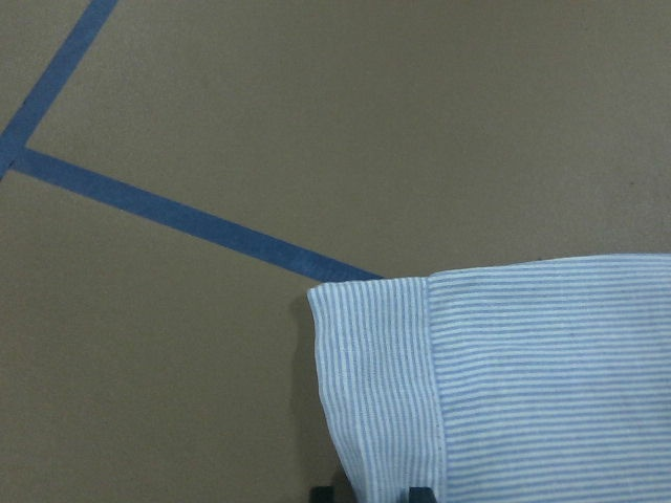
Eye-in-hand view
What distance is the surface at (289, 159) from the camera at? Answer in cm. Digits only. 19.5
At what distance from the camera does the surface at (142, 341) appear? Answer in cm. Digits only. 16.8
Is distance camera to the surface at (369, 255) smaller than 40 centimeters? yes
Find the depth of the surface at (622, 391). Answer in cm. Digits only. 17.6
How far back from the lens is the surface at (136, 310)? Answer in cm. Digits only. 17.1
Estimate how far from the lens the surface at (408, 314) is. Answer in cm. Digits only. 17.4
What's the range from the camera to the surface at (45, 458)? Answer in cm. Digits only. 15.4
